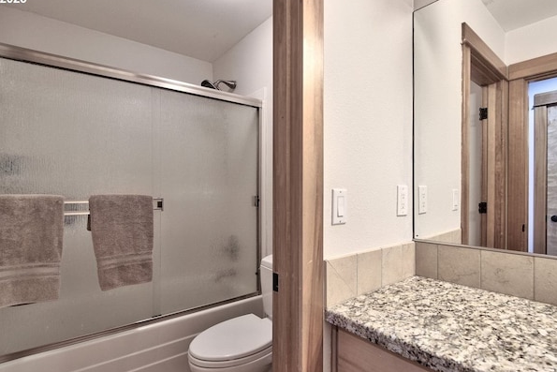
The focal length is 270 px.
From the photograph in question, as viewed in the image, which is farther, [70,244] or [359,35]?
[70,244]

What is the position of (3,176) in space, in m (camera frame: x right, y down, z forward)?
(-1.36, -0.04, 1.38)

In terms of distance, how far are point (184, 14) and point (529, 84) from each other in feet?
7.15

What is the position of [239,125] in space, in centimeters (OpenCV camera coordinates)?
(-32, -49, 223)

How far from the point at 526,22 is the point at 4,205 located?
6.99ft

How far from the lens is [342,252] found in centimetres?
82

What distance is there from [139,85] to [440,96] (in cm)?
173

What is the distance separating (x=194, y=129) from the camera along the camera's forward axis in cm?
203

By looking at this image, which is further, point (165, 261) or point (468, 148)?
point (165, 261)

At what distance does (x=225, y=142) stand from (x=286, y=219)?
61.9 inches

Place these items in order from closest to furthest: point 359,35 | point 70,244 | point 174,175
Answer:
point 359,35 < point 70,244 < point 174,175

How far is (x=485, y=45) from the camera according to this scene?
101 cm

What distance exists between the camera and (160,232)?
6.17ft

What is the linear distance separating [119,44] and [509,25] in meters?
2.74

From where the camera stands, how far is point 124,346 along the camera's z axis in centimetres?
160

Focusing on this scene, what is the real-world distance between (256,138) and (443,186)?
1512mm

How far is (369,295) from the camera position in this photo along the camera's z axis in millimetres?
852

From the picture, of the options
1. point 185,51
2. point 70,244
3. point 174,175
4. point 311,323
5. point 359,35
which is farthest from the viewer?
point 185,51

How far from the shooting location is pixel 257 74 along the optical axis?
2.26 metres

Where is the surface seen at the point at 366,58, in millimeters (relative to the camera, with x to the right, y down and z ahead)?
(294, -423, 910)

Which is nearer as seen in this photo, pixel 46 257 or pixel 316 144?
pixel 316 144

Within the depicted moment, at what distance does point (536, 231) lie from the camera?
0.83m

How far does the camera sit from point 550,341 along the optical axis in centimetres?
58
